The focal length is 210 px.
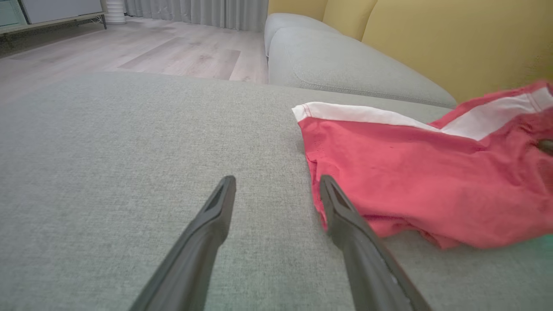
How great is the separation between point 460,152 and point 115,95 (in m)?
0.425

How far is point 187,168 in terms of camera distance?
17.9 cm

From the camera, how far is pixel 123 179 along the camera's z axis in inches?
6.39

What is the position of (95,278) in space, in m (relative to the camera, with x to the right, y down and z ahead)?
(-0.101, 0.064, 0.113)

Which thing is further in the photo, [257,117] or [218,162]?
[257,117]

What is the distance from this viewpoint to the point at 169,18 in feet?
9.925

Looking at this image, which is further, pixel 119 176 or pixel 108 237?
pixel 119 176

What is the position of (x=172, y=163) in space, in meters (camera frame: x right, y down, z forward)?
(-0.090, -0.001, 0.182)

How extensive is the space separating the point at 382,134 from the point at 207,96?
0.757 ft

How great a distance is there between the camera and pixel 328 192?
93mm

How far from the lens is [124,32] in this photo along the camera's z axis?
2.114 meters

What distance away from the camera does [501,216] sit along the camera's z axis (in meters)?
0.157

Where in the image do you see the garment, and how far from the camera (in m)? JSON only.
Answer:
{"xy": [424, 182], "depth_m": 0.180}

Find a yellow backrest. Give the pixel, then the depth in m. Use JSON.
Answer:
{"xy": [454, 38], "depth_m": 0.722}

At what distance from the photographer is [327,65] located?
0.631m

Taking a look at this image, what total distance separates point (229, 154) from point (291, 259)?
0.109m

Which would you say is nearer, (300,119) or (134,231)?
(134,231)

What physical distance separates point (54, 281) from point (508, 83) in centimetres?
93.6

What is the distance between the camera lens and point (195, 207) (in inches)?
6.02
